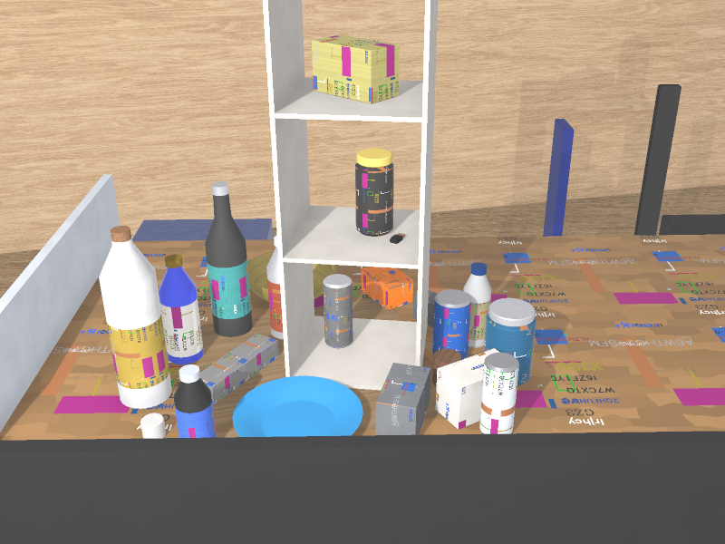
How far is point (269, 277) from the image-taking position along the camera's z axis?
1.486m

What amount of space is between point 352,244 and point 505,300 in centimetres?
28.8

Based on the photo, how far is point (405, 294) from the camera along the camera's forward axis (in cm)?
164.0

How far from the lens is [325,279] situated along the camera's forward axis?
4.747 ft

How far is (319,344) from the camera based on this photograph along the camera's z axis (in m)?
1.502

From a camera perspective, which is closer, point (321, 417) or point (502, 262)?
point (321, 417)

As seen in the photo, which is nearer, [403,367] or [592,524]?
[592,524]

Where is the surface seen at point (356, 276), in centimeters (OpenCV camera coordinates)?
(-1.3, 0.9, 177.6)

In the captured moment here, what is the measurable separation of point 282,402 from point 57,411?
0.379 meters

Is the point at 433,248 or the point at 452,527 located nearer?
the point at 452,527

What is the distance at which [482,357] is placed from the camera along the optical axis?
51.85 inches

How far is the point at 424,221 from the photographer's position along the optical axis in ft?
4.063

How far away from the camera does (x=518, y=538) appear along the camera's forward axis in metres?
0.891

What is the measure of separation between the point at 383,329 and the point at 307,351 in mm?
163

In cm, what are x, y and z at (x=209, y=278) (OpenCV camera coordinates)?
(-29.0, 1.3, 150.4)

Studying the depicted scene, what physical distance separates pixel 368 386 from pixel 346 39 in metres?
0.583

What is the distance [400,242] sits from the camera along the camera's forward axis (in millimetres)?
1338

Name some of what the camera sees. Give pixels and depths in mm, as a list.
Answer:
- bottle (180, 314): 1410 mm
- jar (374, 191): 1318 mm
